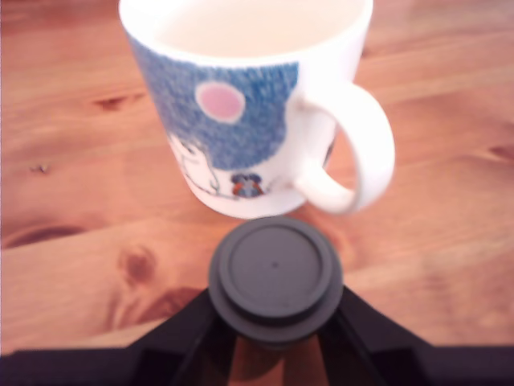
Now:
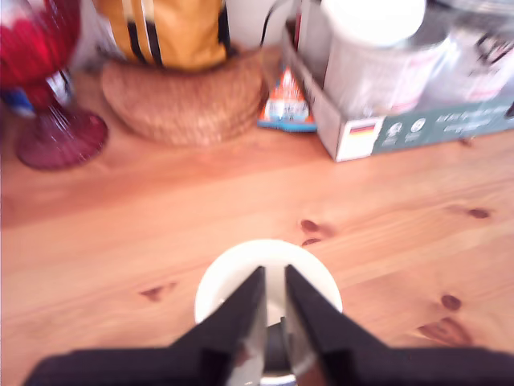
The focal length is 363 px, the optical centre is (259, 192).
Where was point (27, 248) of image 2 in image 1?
out of view
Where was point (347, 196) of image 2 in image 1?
[385, 21]
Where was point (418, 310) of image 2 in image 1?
[488, 130]
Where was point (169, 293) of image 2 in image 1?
[132, 104]
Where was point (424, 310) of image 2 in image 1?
[495, 131]
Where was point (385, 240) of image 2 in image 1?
[437, 61]
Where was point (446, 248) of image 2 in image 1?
out of view
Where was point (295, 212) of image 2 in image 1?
hidden
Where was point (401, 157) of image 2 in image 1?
out of view
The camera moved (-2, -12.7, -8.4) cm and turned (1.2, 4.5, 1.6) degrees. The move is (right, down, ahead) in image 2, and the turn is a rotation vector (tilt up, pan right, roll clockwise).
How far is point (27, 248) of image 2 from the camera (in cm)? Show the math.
Same point in image 1: out of view, so can't triangulate
Depth ≈ 31.3 cm
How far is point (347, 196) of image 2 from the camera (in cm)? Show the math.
Same point in image 1: (385, 21)
Lens distortion: small
Corrected for the turn = (385, 21) rotated by (-1.2, -4.5, -1.6) degrees = (348, 31)
Parallax in y = 31 - 196 = -165 px
Pixels from centre = 31 - 192 = -161 px
Depth = (focal length × move down - pixels from centre × move ahead) / parallax = (363 × (-12.7) - (-161) × (-8.4)) / (-165) = (-4610.1 - 1352.4) / (-165) = -5962.5 / (-165) = 36.1 cm
